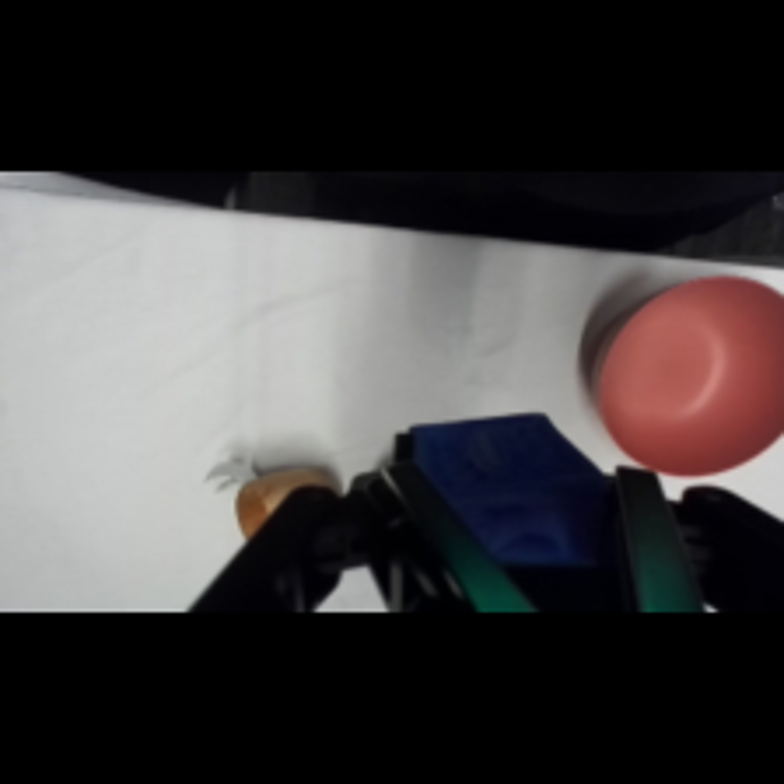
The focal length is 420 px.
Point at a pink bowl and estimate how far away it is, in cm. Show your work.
Position in the image: (691, 372)
Endpoints: (686, 281), (686, 474)
Apparent size = 474 - 281 = 193 px
Physical size ≈ 17.2 cm
Distance from the camera = focal length · physical size / apparent size = 420 · 17.2 / 193 = 37.4 cm
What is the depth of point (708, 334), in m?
0.402
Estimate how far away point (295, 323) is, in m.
0.419
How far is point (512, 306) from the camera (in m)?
0.408
